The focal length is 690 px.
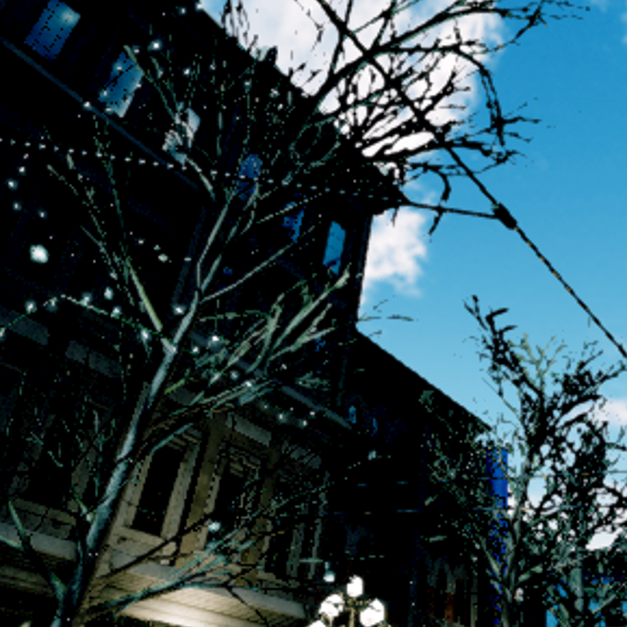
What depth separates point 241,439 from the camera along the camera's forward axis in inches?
554

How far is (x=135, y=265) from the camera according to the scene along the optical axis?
43.7 ft

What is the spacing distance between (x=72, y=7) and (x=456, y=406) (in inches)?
576

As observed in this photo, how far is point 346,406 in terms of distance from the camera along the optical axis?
17347 millimetres

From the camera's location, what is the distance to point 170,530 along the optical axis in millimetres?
12801

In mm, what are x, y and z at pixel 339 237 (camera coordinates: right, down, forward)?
(713, -2091, 17915)

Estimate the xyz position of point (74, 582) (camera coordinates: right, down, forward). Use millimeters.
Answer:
(-2319, 2553, 7684)

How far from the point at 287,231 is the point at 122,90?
16.0 ft

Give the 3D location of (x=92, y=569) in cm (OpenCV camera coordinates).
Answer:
(-218, 246, 776)

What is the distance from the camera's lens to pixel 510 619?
45.6 feet

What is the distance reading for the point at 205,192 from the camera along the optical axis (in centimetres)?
1422

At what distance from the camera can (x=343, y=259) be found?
1785cm

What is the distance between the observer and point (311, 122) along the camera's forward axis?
8353 millimetres

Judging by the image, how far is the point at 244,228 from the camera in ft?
29.3
